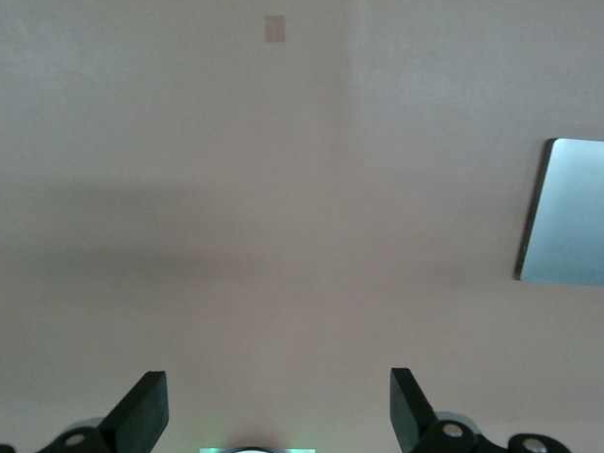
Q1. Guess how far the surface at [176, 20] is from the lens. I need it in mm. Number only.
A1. 450

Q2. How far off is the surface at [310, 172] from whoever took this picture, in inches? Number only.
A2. 19.9

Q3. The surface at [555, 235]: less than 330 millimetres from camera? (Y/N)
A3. N.

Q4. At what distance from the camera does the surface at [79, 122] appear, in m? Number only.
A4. 0.475

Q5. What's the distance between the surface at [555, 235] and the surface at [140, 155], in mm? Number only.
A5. 590

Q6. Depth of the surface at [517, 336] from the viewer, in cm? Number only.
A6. 59.2

